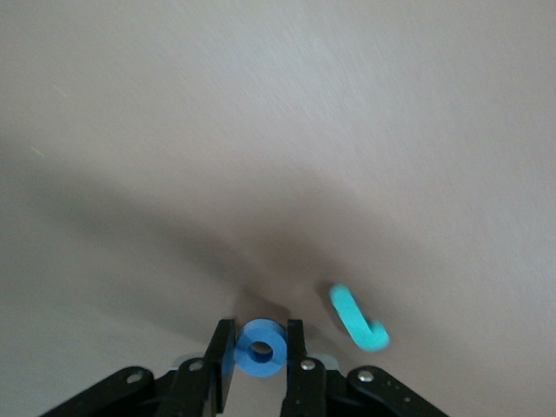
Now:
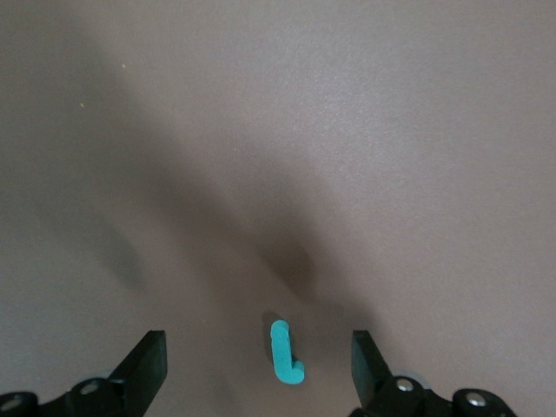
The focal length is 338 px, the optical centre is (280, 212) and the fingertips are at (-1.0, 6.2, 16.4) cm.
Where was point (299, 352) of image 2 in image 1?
[371, 311]
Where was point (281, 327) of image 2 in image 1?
[342, 293]
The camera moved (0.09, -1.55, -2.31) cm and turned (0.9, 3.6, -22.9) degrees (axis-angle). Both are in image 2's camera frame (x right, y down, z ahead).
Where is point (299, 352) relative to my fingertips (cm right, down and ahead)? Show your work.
Match in image 1: (371, 311)
Lens distortion: small
With the camera's turn undone = (371, 311) rotated by (-0.9, -3.6, 22.9) degrees = (303, 339)
Parallax in y = 339 - 352 = -13 px
Pixels from centre = 339 - 212 = 127 px
Depth = (focal length × move down - pixels from centre × move ahead) / parallax = (338 × (-1.55) - 127 × (-2.31)) / (-13) = (-523.9 - (-293.37)) / (-13) = -230.53 / (-13) = 17.7 cm
Right of the camera = (x - centre x) × depth / focal length = (299 - 280) × 17.7 / 338 = 1.0 cm
Down from the camera = (y - centre y) × depth / focal length = (352 - 212) × 17.7 / 338 = 7.3 cm
From the fingertips = (right, down, depth) - fingertips = (1.0, 7.3, 17.7) - (-1.0, 6.2, 16.4) = (2.0, 1.1, 1.3) cm
If I closed now, would that point be between the fingertips? maybe
